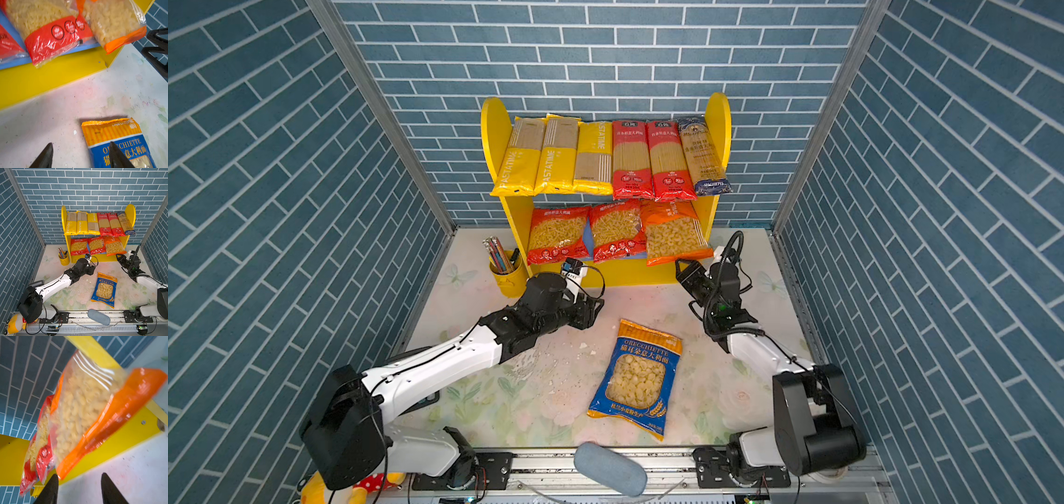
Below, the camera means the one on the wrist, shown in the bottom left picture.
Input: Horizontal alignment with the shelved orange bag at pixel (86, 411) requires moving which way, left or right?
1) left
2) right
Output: 2
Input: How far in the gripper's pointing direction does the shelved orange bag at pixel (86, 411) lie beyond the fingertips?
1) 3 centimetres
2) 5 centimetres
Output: 2
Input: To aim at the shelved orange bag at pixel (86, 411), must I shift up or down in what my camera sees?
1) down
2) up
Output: 2
